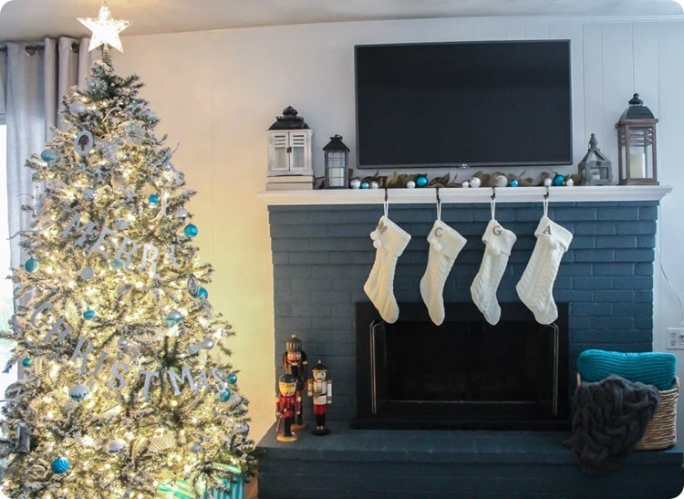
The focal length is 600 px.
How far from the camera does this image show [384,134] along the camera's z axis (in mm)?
2928

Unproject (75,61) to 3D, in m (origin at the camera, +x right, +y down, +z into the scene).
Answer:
(-1.37, -0.97, 3.08)

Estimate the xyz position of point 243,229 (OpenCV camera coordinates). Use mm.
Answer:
(-512, -104, 3104)

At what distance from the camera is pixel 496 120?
291 centimetres

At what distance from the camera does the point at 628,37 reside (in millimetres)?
2969

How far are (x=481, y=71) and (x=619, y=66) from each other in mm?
706

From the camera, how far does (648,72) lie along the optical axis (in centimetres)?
296

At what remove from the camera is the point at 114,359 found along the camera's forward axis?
2203mm

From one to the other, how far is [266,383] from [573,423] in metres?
1.48

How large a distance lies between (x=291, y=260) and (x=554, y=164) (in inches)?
53.5

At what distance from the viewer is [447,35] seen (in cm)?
301

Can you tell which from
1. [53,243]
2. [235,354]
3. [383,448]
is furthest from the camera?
[235,354]

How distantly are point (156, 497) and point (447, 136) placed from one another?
2.02 metres

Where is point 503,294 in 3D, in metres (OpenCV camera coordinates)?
(0.78, 0.22, 2.89)

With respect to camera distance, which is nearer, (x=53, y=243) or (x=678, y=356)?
(x=53, y=243)

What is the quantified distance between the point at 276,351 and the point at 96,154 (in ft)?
4.15

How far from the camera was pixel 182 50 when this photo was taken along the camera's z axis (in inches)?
123

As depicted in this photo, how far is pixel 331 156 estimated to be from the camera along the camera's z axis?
9.50 feet

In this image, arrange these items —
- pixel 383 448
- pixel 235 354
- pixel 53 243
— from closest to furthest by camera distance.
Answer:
pixel 53 243 → pixel 383 448 → pixel 235 354

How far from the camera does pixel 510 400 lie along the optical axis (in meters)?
2.95

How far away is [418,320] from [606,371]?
0.85 metres

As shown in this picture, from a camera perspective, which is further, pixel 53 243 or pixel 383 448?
pixel 383 448
